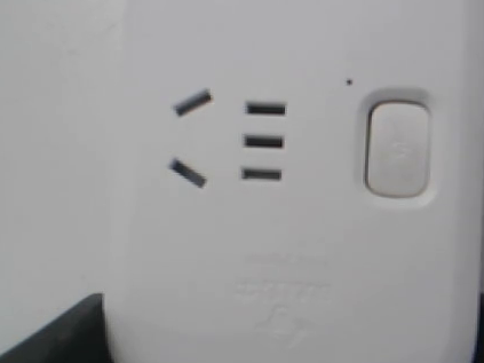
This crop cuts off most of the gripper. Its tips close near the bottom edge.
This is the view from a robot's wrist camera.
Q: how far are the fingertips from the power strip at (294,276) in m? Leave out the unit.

0.026

